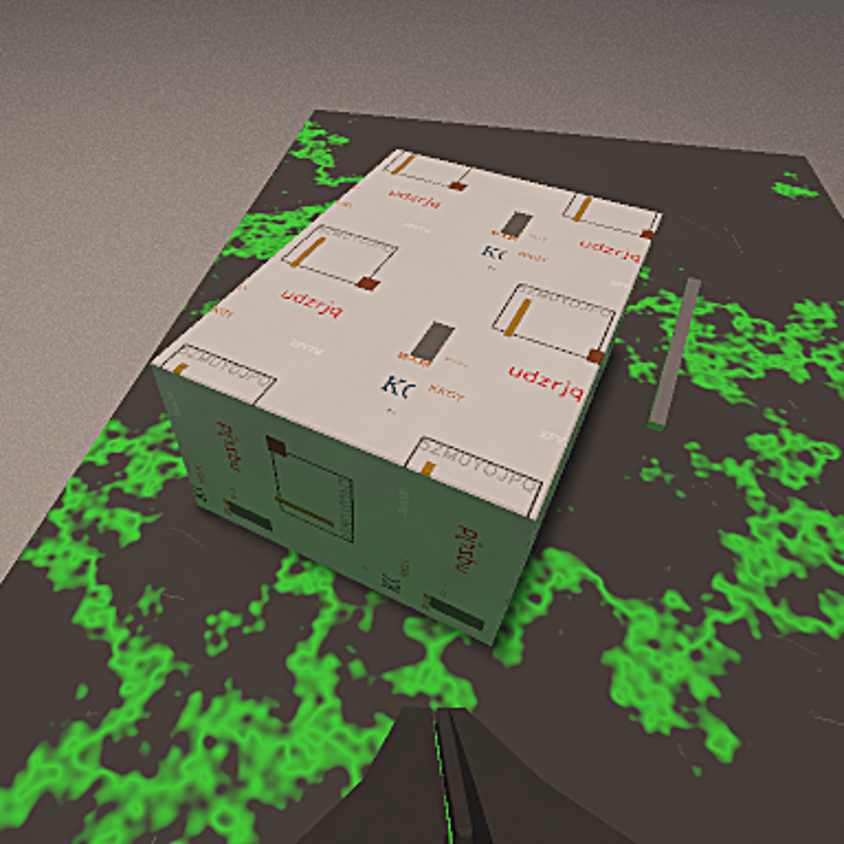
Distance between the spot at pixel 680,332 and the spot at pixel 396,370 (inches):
10.3 inches
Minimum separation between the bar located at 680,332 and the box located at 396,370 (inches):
1.3 inches
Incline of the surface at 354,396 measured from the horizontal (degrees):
0 degrees
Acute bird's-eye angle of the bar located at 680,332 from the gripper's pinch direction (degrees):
64 degrees
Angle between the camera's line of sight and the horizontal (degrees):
47 degrees
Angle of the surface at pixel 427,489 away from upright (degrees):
1 degree
